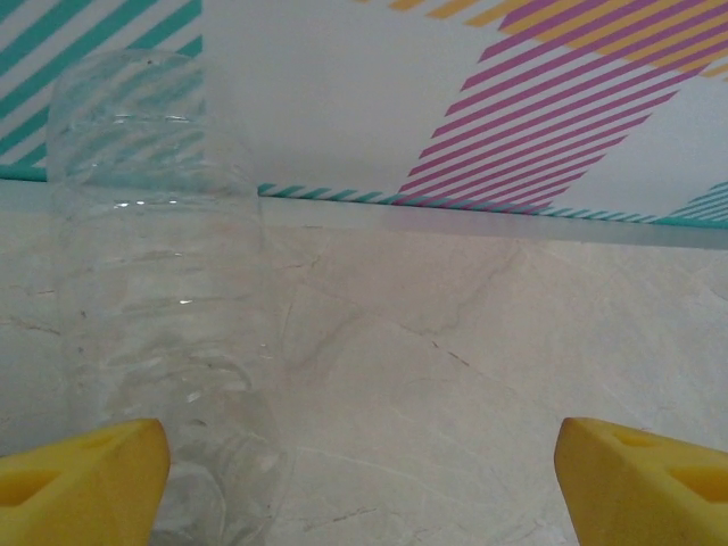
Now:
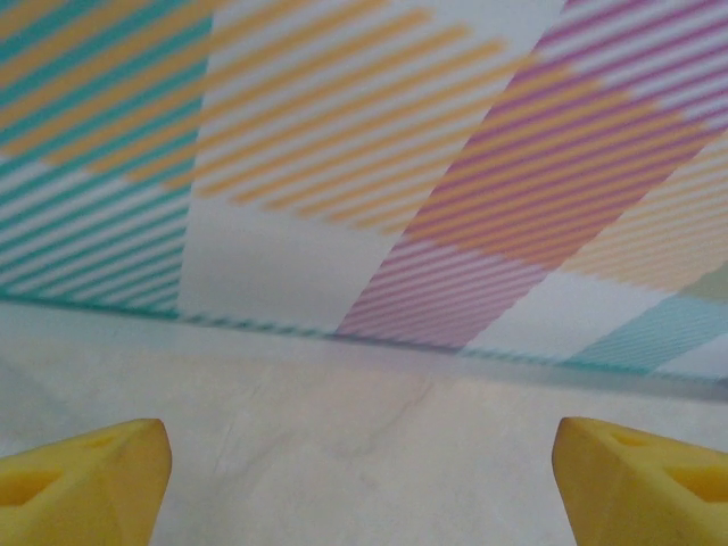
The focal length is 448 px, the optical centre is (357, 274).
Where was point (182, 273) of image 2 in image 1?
[207, 118]
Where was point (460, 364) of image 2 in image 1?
[545, 226]
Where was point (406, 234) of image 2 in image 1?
[505, 28]
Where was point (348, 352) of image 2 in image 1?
[415, 217]
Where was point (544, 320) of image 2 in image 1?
[655, 161]
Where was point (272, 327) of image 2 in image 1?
[322, 192]
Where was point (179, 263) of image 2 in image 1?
[201, 102]
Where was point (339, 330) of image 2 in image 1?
[403, 190]
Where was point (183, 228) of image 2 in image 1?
[200, 39]
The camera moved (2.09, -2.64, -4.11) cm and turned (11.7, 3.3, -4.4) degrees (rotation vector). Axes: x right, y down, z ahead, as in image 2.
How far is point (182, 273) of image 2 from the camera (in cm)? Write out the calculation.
In image 1: (207, 118)
Lens distortion: small
Without the rotation = (207, 118) rotated by (-11.7, -3.3, 4.4) degrees = (195, 201)
Parallax in y = 201 - 273 = -72 px
Pixels from centre = 201 - 274 = -73 px
Depth = (focal length * move down - pixels from centre * move ahead) / parallax = (448 * (-2.64) - (-73) * (-4.11)) / (-72) = (-1182.72 - 300.03) / (-72) = -1482.75 / (-72) = 20.6 cm
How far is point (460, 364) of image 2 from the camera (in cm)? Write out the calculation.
In image 1: (545, 226)
Lens distortion: small
Without the rotation = (545, 226) rotated by (-11.7, -3.3, 4.4) degrees = (515, 331)
Parallax in x = 515 - 460 = 55 px
Pixels from centre = 515 - 357 = 158 px
Depth = (focal length * move right - pixels from centre * move ahead) / parallax = (448 * 2.09 - 158 * (-4.11)) / 55 = (936.32 - (-649.38)) / 55 = 1585.7 / 55 = 28.8 cm
